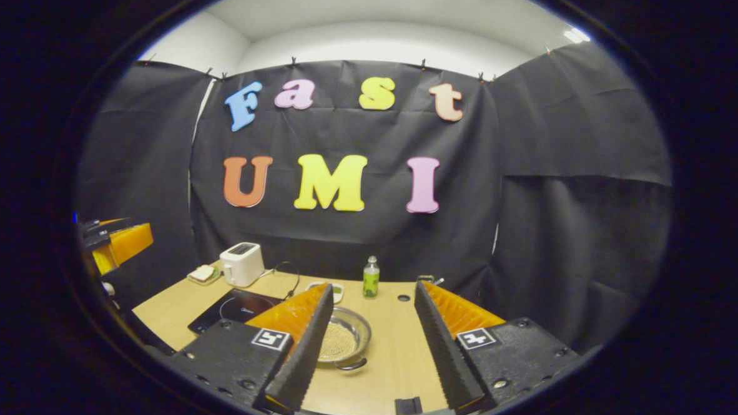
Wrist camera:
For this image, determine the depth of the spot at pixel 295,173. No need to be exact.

98 cm.

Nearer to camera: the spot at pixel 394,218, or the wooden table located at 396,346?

The wooden table located at 396,346.

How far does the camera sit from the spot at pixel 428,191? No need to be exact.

97 cm.

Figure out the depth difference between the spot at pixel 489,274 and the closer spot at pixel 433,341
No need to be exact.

85 cm.

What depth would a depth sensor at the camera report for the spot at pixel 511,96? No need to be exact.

75 cm.

